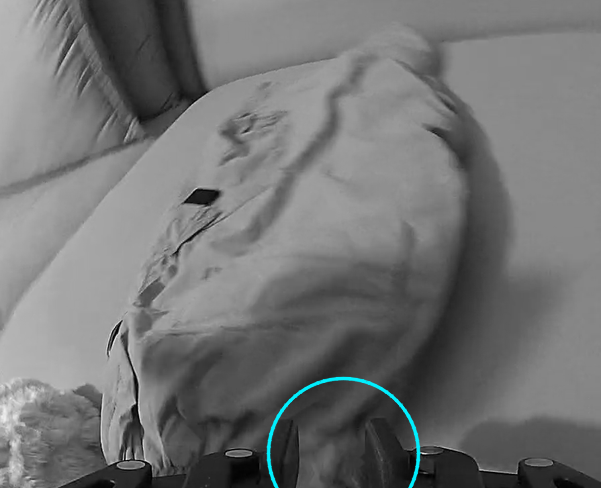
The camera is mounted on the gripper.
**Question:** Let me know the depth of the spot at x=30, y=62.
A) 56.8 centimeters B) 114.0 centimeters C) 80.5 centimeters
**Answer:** C

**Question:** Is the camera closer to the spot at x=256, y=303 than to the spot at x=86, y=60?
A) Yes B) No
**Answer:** A

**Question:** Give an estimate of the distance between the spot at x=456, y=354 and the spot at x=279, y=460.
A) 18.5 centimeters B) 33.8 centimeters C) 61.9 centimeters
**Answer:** A

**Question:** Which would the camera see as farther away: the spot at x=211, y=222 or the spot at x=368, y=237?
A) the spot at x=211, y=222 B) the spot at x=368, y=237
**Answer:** A

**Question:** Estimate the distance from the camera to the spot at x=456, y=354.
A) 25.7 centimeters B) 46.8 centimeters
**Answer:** A

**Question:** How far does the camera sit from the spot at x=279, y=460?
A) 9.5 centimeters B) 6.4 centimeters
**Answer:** A

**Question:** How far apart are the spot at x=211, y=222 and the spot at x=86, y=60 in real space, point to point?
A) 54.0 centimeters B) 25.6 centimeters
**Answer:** A

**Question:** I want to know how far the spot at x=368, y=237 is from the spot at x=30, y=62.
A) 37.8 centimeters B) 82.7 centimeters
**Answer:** B

